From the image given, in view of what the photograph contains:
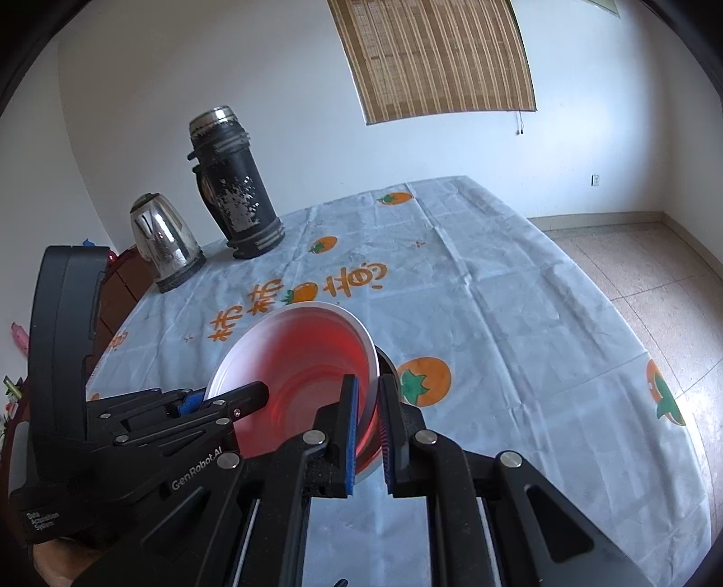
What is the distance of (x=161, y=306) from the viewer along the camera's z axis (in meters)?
0.520

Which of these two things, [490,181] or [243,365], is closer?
[243,365]

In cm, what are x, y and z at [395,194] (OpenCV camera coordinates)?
(7.5, -28.0, 62.6)

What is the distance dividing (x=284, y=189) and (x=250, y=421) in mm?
1832

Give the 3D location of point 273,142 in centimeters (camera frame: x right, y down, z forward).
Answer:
(-58.0, -108.0, 146.9)

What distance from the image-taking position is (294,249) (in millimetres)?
521

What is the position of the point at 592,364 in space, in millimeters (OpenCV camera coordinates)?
(216, 51, 193)

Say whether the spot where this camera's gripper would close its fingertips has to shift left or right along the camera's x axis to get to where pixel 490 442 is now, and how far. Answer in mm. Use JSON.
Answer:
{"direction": "right", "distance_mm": 96}

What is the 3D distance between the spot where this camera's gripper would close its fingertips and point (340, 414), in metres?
0.038

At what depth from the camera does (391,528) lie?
15.0 cm

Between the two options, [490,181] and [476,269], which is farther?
[490,181]

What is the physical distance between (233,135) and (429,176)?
1.506 metres

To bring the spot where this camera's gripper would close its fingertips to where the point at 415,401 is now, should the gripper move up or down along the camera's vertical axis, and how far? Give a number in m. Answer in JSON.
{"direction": "down", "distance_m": 0.042}

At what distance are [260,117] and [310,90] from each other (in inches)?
14.04

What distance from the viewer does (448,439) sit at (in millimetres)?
76

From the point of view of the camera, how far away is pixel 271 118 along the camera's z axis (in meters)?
1.360

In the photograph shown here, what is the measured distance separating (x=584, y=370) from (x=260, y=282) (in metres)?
0.477

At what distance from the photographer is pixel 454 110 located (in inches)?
53.01

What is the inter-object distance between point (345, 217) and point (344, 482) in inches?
22.57

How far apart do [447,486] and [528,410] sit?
17.9 cm

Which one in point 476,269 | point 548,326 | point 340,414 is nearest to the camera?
point 340,414

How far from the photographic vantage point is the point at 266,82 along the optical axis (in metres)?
1.194

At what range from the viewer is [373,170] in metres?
1.619

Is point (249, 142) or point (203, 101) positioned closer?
point (249, 142)

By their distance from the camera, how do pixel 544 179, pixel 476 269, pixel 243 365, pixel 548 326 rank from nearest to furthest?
pixel 243 365 → pixel 548 326 → pixel 476 269 → pixel 544 179

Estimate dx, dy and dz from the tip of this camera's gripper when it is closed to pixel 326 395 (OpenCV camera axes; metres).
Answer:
(-0.025, 0.017, 0.038)

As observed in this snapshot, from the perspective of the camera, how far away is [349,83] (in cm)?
124.5
